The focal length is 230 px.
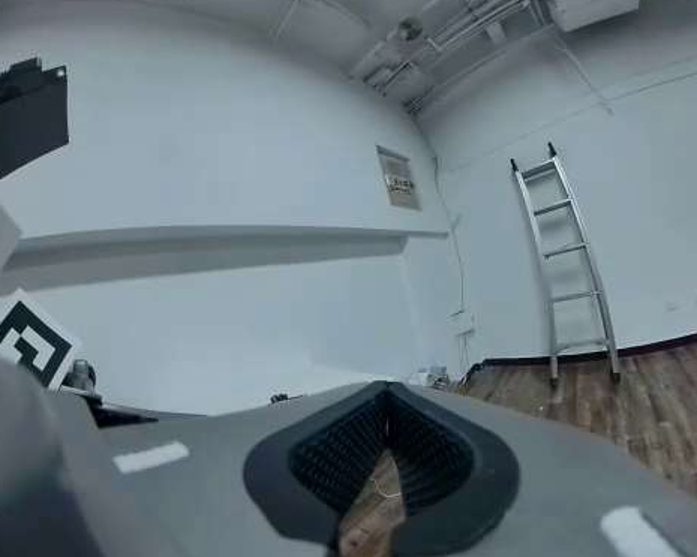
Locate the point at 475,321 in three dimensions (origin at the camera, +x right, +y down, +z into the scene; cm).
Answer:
(130.1, 45.9, 207.8)

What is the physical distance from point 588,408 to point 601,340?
52.0 cm

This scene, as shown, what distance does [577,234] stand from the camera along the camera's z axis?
4.125 feet

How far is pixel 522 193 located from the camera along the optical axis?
1586mm

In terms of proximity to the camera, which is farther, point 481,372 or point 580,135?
point 481,372

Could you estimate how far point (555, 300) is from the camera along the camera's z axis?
4.207ft

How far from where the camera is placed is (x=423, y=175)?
6.805 ft

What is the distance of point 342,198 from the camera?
1.36 meters

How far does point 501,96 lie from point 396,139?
1.21 m

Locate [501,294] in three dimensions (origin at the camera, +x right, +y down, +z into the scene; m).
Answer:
(1.451, 0.164, 1.851)

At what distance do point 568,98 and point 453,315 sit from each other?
2.35 meters

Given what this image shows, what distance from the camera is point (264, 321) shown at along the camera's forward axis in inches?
44.13

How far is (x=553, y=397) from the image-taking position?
111.0cm

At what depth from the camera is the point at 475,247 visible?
6.587 feet

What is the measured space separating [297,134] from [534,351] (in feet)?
8.63

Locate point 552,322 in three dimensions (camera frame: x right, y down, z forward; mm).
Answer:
(1531, 362, 1284)

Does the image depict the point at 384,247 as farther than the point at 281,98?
Yes

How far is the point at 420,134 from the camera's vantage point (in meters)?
2.29

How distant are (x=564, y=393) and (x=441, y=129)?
2827 millimetres

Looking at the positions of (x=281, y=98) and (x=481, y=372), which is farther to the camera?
(x=481, y=372)

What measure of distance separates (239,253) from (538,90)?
2786 mm
